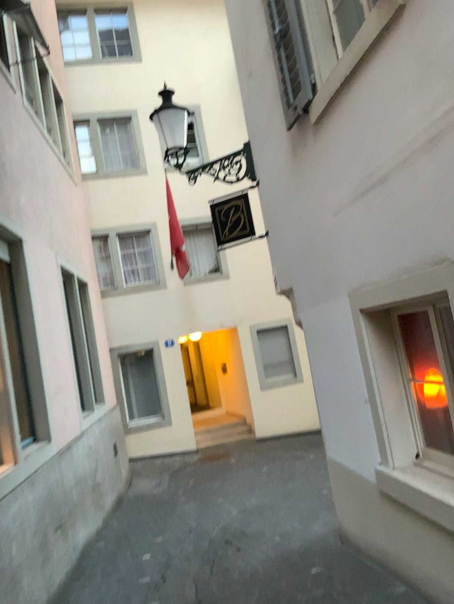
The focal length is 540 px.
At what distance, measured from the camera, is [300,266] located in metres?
4.57

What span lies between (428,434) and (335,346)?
33.6 inches

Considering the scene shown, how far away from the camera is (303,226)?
14.2 ft

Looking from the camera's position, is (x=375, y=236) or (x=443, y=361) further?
(x=375, y=236)

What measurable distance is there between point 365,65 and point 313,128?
896 millimetres

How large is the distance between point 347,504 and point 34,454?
2708 mm

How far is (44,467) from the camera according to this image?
15.6ft

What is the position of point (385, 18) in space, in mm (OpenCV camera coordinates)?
(768, -1376, 2568)

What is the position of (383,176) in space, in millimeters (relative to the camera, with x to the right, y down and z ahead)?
(832, -672, 2845)

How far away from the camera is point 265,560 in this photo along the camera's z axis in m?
4.72

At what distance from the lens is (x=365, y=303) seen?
129 inches

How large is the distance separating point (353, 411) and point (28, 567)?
2.69 meters

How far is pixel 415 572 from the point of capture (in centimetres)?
326

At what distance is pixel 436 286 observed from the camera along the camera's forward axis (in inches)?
99.5

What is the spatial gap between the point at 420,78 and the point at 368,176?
722mm

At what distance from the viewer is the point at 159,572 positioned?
4.94 metres

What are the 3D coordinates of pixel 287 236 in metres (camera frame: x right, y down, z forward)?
(0.55, -0.59, 4.83)

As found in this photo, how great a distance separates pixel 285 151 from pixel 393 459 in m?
2.49

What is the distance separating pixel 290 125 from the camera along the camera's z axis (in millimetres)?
4007
